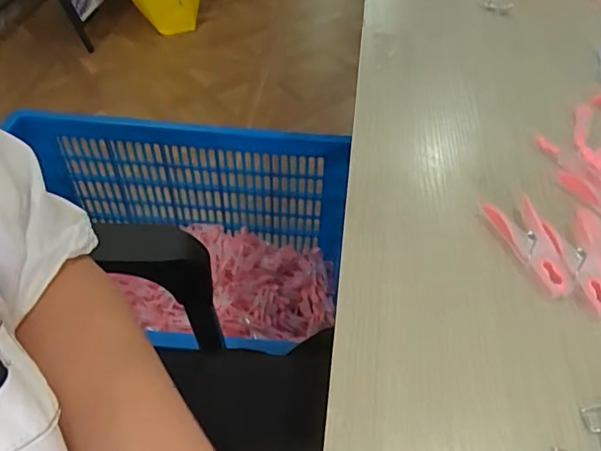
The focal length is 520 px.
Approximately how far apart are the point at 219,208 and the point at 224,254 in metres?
0.116

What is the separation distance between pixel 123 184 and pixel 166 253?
669mm

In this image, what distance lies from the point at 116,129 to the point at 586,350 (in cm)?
92.0

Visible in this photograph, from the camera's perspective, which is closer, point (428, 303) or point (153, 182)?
point (428, 303)

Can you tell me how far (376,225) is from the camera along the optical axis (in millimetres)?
362

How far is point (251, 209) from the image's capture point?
1140 millimetres

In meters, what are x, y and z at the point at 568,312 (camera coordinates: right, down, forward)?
(0.167, 0.054, 0.321)

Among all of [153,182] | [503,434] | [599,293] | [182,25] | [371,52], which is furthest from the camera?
[182,25]

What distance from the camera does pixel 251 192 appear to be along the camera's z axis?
3.610 feet

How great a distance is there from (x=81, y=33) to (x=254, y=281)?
142.7 centimetres

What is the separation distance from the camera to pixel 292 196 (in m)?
1.090

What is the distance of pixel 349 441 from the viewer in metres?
0.266

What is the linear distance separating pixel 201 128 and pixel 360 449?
81.2 cm

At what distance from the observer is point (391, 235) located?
14.12 inches

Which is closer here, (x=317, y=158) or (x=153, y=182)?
(x=317, y=158)

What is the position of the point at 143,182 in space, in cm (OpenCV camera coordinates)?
(-32.9, -9.1, 111.0)

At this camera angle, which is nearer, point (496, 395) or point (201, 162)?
point (496, 395)

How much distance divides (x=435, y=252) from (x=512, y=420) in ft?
0.385

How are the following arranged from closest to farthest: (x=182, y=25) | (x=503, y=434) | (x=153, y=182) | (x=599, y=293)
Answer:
(x=503, y=434)
(x=599, y=293)
(x=153, y=182)
(x=182, y=25)

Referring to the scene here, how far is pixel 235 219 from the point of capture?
116.4 centimetres

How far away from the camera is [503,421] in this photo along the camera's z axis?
0.273 metres

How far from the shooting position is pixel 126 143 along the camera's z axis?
1.045 metres

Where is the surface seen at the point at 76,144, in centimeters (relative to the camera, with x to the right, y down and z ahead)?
(-43.0, -15.6, 102.0)
